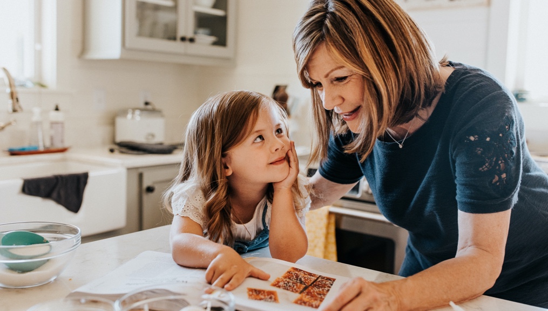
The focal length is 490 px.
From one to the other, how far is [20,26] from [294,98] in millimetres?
1663

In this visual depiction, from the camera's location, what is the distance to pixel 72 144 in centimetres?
292

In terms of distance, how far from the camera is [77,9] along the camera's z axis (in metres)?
2.88

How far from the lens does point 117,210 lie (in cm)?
238

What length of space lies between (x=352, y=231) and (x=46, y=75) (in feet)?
6.39

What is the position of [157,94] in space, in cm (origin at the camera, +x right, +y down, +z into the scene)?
(-82, -43, 344)

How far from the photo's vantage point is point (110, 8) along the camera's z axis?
2760mm

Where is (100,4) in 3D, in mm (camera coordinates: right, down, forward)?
(-1002, -872, 2816)

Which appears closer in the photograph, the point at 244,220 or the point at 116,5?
the point at 244,220

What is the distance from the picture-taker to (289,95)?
3.19m

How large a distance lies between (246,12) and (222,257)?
2845 mm

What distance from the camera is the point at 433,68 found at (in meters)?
1.03

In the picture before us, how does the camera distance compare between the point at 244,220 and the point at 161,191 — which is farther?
the point at 161,191

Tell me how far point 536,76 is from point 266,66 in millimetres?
1654

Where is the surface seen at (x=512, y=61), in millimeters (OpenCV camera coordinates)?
(1292, -507, 2637)

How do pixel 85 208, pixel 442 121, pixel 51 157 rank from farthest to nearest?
pixel 51 157
pixel 85 208
pixel 442 121

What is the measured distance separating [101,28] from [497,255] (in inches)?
101

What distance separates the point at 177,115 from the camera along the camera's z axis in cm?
361

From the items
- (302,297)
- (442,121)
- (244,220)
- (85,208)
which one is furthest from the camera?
(85,208)

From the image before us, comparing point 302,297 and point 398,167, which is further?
point 398,167

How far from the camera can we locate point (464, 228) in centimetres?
89

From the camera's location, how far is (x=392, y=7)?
0.99 m

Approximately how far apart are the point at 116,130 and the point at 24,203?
1124 millimetres
